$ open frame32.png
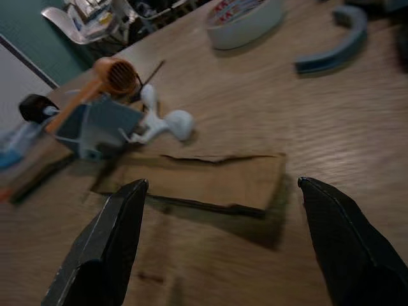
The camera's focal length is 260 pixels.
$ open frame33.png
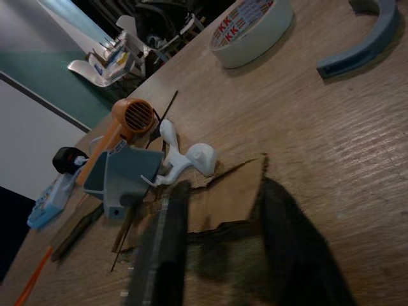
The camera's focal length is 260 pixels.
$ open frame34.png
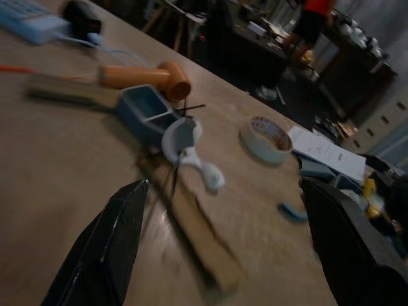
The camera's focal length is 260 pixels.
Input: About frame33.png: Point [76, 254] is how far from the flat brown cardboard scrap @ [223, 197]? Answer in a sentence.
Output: Taking depth into account, the flat brown cardboard scrap @ [223, 197] and point [76, 254] are 9.3 in apart.
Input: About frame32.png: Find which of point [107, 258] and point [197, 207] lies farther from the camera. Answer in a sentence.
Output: Comparing point [107, 258] with point [197, 207], the object at greater depth is point [197, 207].
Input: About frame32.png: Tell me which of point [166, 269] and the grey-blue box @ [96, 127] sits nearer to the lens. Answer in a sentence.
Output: Looking at point [166, 269] and the grey-blue box @ [96, 127], the camera sits closer to point [166, 269].
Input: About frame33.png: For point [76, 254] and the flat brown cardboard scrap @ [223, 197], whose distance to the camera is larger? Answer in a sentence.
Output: Given point [76, 254] and the flat brown cardboard scrap @ [223, 197], the farther one from the lens is point [76, 254].
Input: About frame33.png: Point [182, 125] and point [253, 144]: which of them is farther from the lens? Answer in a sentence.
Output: Looking at point [182, 125] and point [253, 144], the one further back is point [182, 125].
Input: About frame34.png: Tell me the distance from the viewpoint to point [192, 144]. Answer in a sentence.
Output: Point [192, 144] sits 13.3 in from the camera.
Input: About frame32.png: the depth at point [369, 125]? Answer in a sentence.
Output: The estimated depth of point [369, 125] from the camera is 5.7 in.
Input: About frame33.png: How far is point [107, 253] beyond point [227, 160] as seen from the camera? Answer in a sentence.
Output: Point [107, 253] is more remote from the camera than point [227, 160] by 2.0 in.
